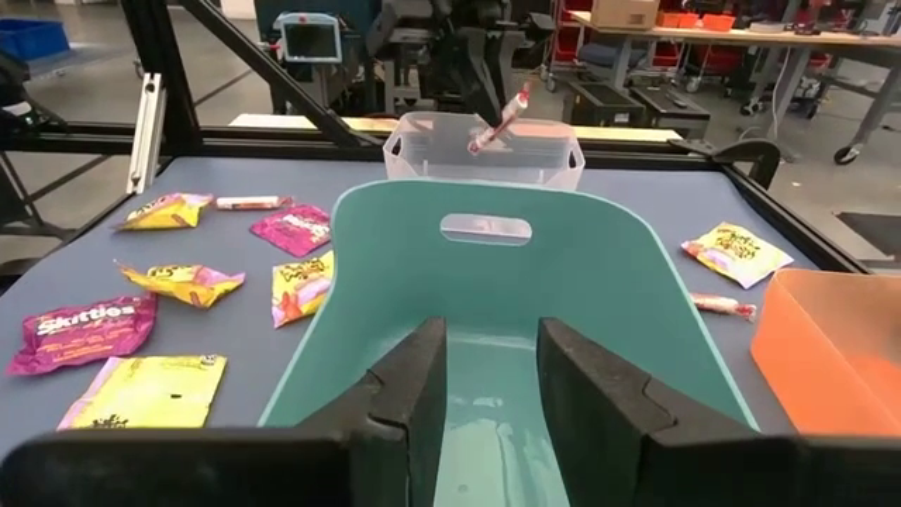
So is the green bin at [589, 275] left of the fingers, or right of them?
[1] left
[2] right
2
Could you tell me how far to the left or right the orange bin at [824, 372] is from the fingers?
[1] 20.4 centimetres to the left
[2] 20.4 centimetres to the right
2
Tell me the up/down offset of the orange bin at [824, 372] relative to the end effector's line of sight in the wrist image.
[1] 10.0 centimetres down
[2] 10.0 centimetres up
1
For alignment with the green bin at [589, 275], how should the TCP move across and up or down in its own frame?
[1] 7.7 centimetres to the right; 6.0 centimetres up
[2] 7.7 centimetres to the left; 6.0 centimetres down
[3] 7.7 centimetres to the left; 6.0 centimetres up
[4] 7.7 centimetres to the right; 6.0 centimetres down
4
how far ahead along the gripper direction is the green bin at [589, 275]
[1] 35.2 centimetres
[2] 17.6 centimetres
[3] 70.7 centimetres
2
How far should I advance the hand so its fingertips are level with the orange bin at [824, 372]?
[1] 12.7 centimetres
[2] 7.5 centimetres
1
